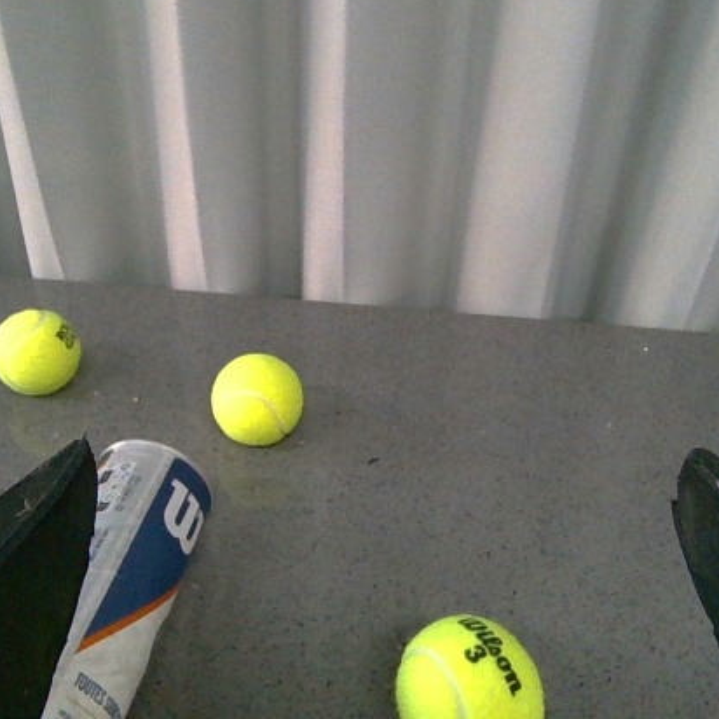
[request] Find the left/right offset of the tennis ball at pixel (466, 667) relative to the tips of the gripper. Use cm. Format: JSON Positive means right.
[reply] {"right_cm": 5.7}
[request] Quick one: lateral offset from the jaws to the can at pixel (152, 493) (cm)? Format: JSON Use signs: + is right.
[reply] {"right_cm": -10.0}
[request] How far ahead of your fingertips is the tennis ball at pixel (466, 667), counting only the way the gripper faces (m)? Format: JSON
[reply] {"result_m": 0.109}
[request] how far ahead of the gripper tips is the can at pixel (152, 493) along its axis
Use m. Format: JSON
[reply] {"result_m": 0.205}
